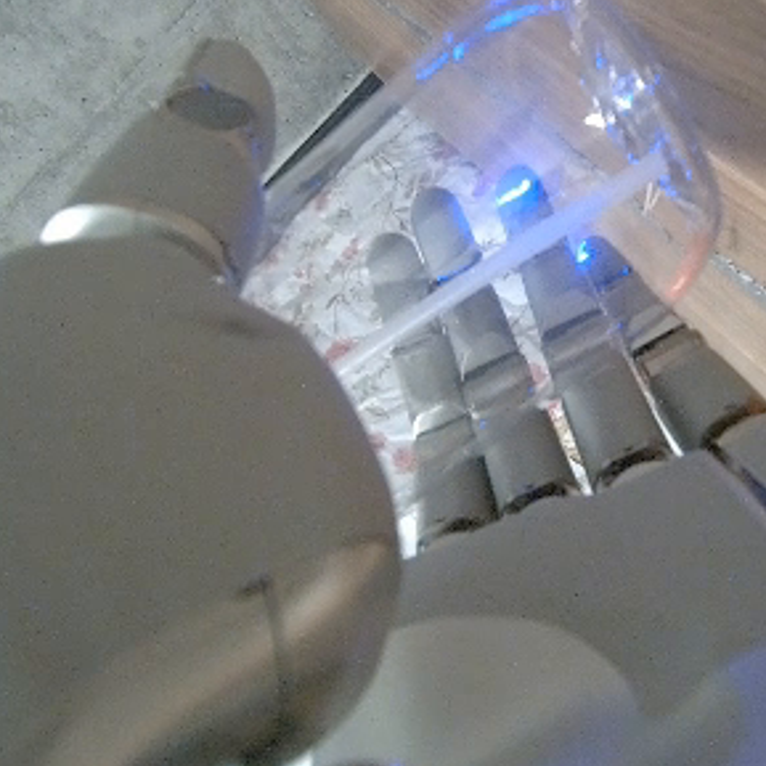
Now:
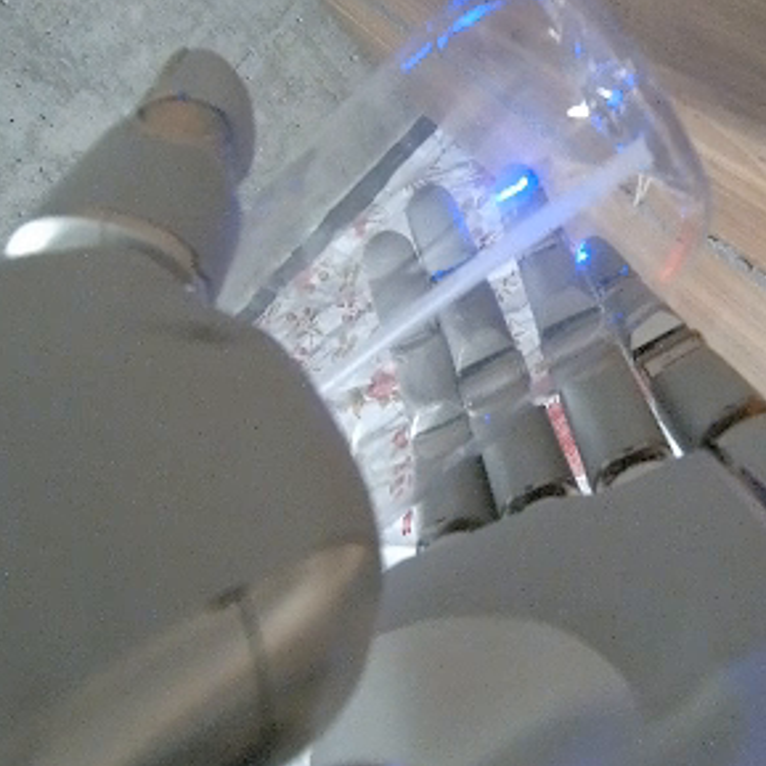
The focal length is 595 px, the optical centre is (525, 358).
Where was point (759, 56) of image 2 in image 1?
[684, 5]
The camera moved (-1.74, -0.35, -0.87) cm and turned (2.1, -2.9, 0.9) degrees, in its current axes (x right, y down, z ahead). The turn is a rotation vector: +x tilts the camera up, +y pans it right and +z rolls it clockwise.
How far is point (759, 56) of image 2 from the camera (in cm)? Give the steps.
In image 1: (684, 5)
Lens distortion: small, but non-square pixels can throw off triangulation
Depth ≈ 17.3 cm
